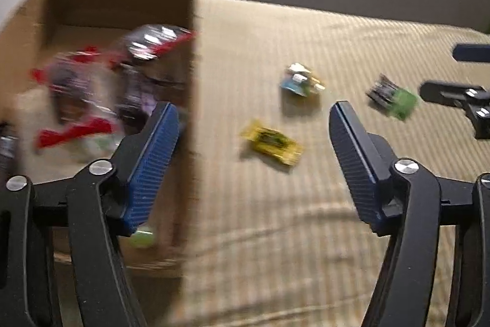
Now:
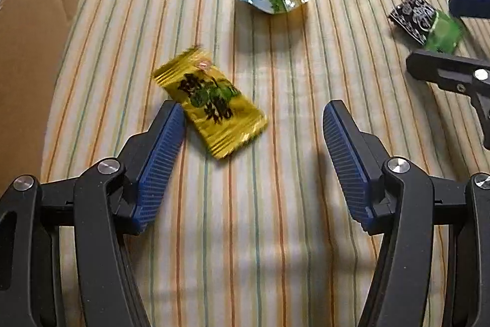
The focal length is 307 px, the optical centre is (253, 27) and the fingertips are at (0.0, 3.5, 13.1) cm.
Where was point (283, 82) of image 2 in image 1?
[310, 131]
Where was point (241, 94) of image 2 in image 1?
[289, 137]
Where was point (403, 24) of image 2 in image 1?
[376, 98]
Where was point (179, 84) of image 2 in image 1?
[257, 136]
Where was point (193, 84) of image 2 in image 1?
[264, 135]
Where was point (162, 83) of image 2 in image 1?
[248, 137]
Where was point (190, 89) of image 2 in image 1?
[264, 137]
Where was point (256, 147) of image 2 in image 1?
[299, 161]
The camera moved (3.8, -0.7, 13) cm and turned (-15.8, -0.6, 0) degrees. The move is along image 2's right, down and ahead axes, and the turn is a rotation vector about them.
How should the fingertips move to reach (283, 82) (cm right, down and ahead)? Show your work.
In image 1: (310, 131)
Lens distortion: too large to triangulate
Estimated depth: about 14.2 cm
Right of the camera = (x - centre x) * depth / focal length = (283 - 253) * 14.2 / 307 = 1.4 cm
Down from the camera = (y - centre y) * depth / focal length = (82 - 27) * 14.2 / 307 = 2.5 cm
Offset = (right, down, depth) - fingertips = (1.4, 2.5, 14.2) - (0.0, 3.5, 13.1) = (1.4, -1.0, 1.1) cm
Is that point where the fingertips would close? maybe
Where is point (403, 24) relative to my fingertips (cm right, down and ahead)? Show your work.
In image 1: (376, 98)
Lens distortion: significant, but it mostly cancels in the depth
Corrected for the turn = (376, 98) rotated by (15.8, 0.6, 0) degrees = (377, 12)
Shift in x = 377 - 403 = -26 px
Pixels from centre = 377 - 253 = 124 px
Depth = (focal length * move right - pixels from centre * move ahead) / shift = (307 * 3.8 - 124 * 13) / (-26) = (1166.6 - 1612) / (-26) = -445.4 / (-26) = 17.1 cm
Right of the camera: about 9.1 cm
Down from the camera: about -0.2 cm
Offset = (right, down, depth) - fingertips = (9.1, -0.2, 17.1) - (0.0, 3.5, 13.1) = (9.1, -3.7, 4.0) cm
Is that point where the fingertips would close? no
